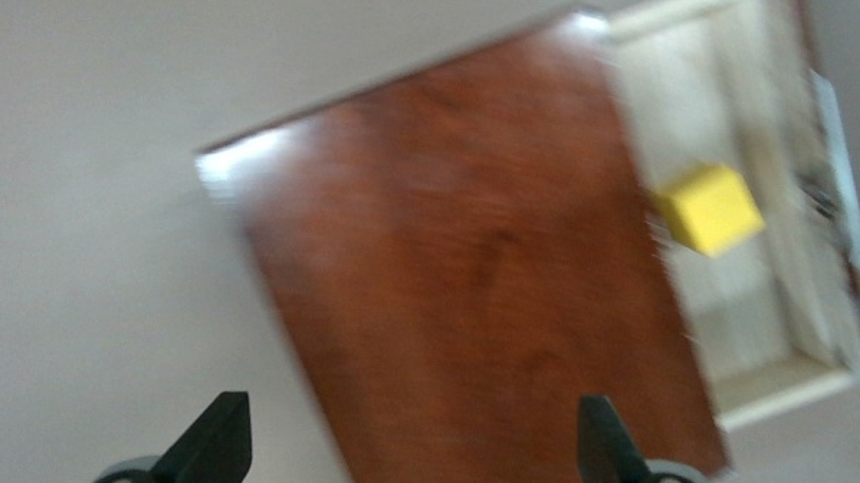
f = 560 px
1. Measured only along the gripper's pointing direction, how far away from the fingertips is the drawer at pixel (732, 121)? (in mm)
309 millimetres.
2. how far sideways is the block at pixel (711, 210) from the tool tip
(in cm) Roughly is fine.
21 centimetres right.
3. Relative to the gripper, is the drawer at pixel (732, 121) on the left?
No.
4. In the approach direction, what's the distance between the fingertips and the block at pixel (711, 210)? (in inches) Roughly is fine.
11 inches.
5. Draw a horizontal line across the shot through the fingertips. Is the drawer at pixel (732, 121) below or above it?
Above.
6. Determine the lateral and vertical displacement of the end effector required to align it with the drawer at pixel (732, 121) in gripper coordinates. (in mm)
246 millimetres right; 112 millimetres up.
